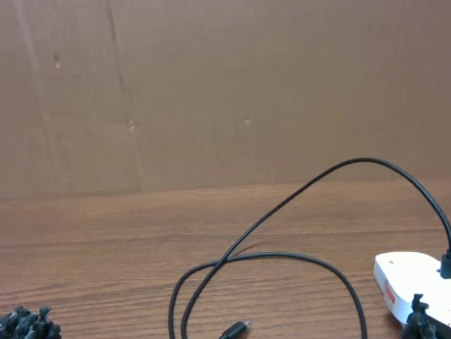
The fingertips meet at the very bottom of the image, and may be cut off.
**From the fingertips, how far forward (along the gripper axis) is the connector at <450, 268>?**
Approx. 165 millimeters.

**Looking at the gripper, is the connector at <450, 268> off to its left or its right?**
I'm going with right.

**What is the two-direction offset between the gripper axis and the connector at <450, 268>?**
Move the gripper 175 millimeters right and 99 millimeters down.

